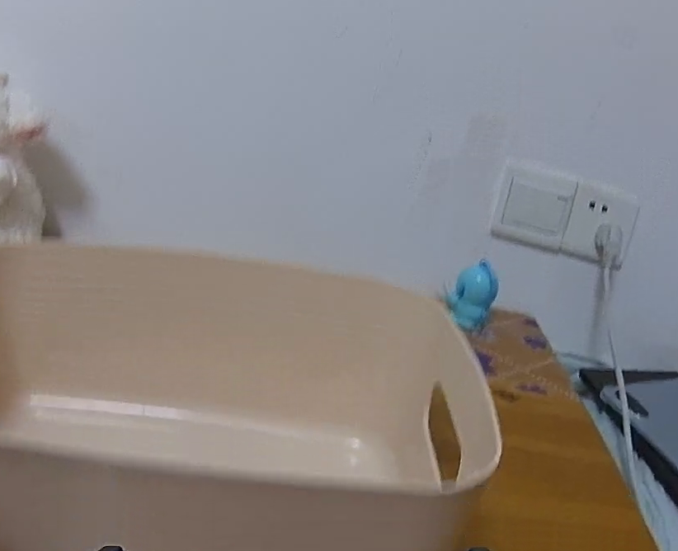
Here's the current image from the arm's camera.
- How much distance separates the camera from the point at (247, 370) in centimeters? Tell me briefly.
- Roughly 39.2 centimetres from the viewpoint.
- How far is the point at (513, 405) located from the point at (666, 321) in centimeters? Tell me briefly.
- Estimated: 35.8 centimetres.
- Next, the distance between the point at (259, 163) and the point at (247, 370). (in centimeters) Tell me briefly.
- Around 33.9 centimetres, point to point.
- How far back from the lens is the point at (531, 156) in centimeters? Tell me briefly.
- Estimated at 66.5 centimetres.
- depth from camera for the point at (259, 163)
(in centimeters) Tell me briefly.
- Depth: 67.4 centimetres.
